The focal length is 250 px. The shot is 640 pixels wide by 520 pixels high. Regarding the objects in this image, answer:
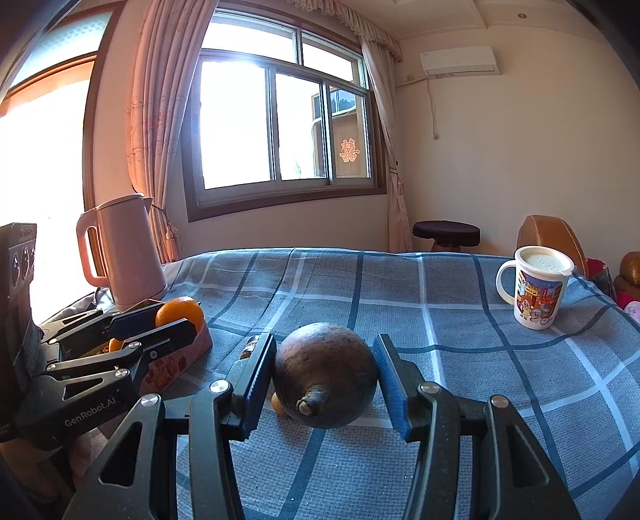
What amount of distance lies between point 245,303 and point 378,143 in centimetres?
223.2

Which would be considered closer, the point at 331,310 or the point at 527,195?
the point at 331,310

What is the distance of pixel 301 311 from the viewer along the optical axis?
35.4cm

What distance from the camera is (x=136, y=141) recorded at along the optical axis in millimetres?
724

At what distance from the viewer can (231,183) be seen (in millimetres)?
1305

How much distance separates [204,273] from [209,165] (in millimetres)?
1010

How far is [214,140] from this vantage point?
1149 mm

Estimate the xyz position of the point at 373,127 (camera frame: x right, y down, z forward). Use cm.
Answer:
(47.9, -141.4, 200.5)

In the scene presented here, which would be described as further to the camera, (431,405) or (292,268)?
(292,268)

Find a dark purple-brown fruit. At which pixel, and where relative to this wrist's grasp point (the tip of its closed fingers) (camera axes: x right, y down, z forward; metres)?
(326,374), offset (0.000, 0.001, -0.040)

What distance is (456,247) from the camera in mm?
1837

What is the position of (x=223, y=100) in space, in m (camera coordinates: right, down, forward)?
(-0.594, -1.040, 1.097)

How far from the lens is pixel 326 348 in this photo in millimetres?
95

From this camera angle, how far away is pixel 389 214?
232.8 cm

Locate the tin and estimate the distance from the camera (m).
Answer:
(176,359), 0.228 m

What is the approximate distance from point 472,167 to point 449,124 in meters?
0.49

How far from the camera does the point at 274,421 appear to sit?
0.592 ft

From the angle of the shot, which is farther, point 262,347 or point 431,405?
point 262,347

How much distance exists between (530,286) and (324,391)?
309 mm
